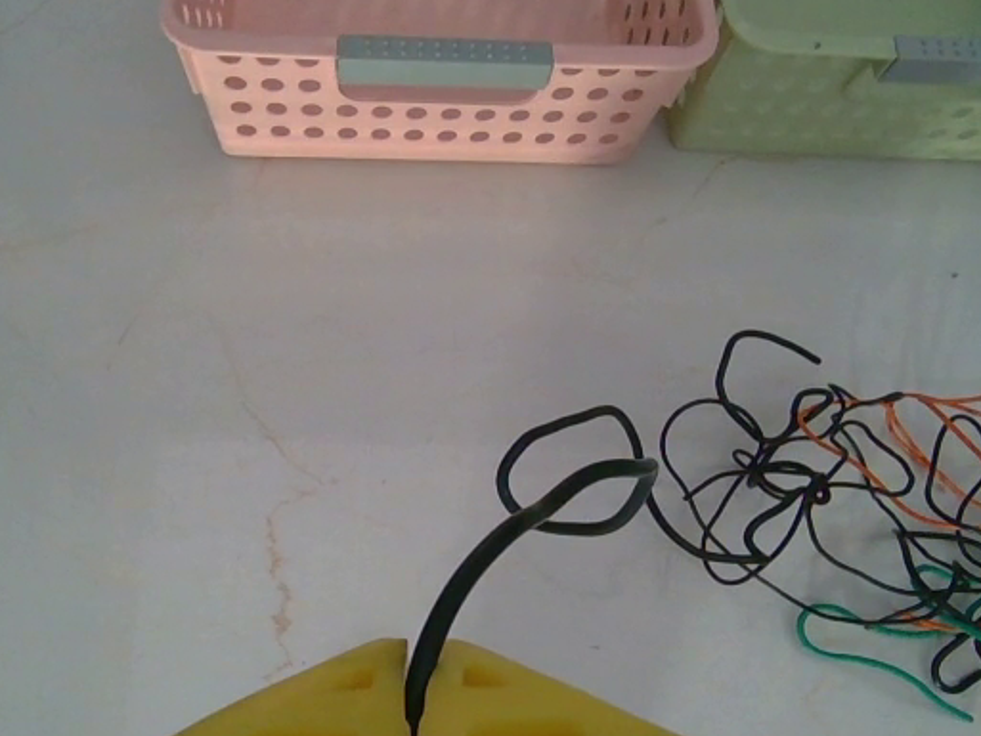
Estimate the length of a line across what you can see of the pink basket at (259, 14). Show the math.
Physical size ≈ 19.8 cm
Opposite edges: (180, 52), (712, 52)
Apparent size = 712 − 180 = 532 px
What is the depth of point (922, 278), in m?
0.35
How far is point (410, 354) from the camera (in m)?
0.32
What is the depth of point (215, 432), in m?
0.31
